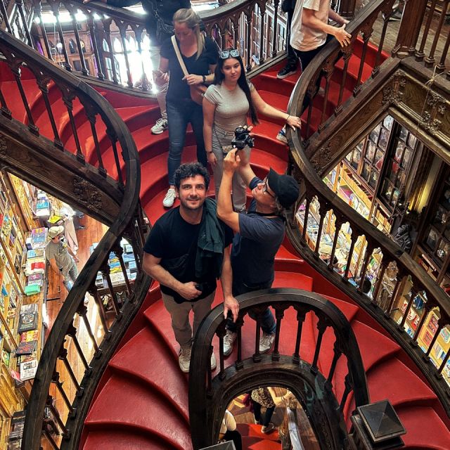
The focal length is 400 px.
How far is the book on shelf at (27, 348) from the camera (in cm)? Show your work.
Edge pixels: (16, 349), (36, 346)
Physical size: about 30.6 cm
Apparent size = sqrt((36 - 16)^2 + (349 - 346)^2) = 20 px
Depth = focal length * physical size / apparent size = 400 * 30.6 / 20 = 612.0 cm
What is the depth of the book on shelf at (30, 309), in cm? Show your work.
Edge pixels: (20, 308), (38, 308)
Physical size: about 28.1 cm
Apparent size = 38 - 20 = 18 px
Depth = focal length * physical size / apparent size = 400 * 28.1 / 18 = 624.4 cm
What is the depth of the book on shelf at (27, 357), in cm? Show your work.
Edge pixels: (17, 360), (37, 356)
Physical size: about 29.6 cm
Apparent size = sqrt((37 - 17)^2 + (360 - 356)^2) = 20 px
Depth = focal length * physical size / apparent size = 400 * 29.6 / 20 = 592.0 cm
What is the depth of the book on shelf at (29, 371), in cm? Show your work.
Edge pixels: (29, 360), (29, 380)
Physical size: about 28.2 cm
Apparent size = 380 - 360 = 20 px
Depth = focal length * physical size / apparent size = 400 * 28.2 / 20 = 564.0 cm
